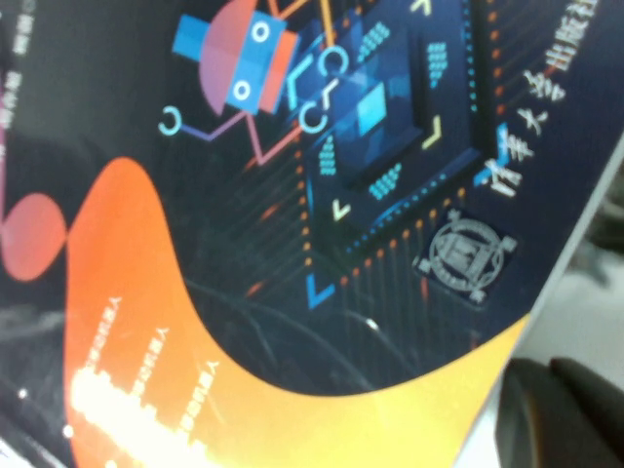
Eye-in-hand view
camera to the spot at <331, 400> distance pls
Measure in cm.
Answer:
about 13.0 centimeters
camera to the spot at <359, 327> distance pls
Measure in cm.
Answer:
about 12.6 centimeters
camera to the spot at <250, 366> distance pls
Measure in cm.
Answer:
about 13.8 centimeters
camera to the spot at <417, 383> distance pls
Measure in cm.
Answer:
about 12.2 centimeters
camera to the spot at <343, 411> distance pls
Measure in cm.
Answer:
about 12.9 centimeters
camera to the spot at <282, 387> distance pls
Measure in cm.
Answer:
about 13.5 centimeters
